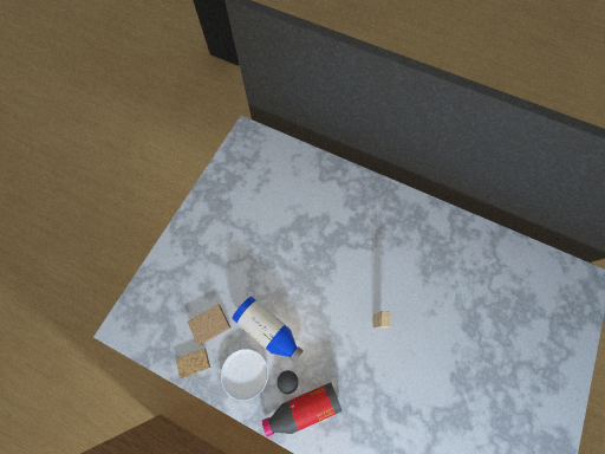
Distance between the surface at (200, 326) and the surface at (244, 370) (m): 0.13 m
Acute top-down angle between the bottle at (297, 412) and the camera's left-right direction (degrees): 22°
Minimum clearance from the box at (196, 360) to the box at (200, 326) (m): 0.01 m
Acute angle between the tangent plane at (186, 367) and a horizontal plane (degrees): 1°
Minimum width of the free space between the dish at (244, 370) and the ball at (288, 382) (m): 0.02 m
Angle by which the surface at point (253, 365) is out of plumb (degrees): 90°
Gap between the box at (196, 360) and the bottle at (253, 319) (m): 0.08 m
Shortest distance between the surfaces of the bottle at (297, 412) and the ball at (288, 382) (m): 0.01 m
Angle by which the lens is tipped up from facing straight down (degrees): 19°
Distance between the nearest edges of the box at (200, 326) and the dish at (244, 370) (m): 0.05 m
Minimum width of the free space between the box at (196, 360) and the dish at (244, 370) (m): 0.03 m
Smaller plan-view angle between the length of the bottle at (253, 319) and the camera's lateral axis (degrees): 39°
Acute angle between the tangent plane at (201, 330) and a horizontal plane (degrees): 0°
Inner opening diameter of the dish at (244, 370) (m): 0.09 m
